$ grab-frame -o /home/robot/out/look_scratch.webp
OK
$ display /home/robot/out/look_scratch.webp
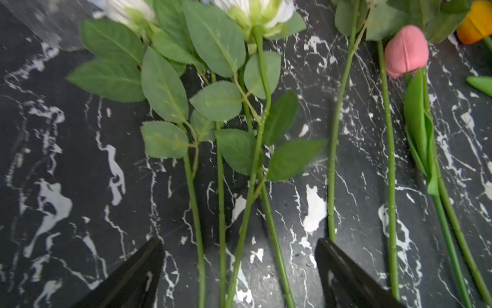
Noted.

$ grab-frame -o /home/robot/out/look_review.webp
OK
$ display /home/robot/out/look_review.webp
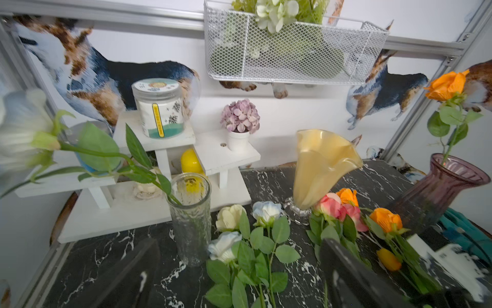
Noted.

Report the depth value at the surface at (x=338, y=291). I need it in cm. ~8.3 centimeters
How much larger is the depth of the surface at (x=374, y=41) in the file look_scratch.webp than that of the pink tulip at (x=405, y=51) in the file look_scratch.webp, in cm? ~3.7 centimeters
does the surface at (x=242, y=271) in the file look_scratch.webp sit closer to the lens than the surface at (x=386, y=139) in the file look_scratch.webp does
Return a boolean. true
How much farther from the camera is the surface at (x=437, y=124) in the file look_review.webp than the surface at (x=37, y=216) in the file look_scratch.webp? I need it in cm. 28.6 centimeters
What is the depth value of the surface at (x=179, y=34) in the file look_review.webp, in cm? ~39.9 centimeters
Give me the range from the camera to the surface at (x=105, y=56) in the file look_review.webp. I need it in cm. ~39.2 centimeters
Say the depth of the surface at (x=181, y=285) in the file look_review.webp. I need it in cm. ~35.4 centimeters
